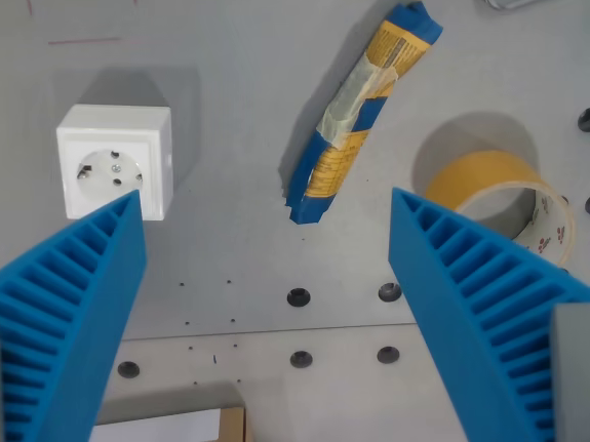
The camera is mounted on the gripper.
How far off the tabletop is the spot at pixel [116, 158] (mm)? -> roughly 34 millimeters
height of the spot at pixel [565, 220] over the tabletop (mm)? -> roughly 45 millimeters
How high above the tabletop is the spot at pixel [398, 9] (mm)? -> roughly 17 millimeters
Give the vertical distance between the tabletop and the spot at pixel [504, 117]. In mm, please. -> roughly 0 millimeters
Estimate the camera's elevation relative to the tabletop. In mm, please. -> roughly 400 millimeters
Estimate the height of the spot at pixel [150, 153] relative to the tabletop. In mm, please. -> roughly 49 millimeters
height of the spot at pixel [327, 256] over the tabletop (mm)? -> roughly 0 millimeters
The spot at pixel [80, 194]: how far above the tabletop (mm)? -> roughly 49 millimeters
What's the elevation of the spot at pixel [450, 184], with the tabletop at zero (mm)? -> roughly 20 millimeters
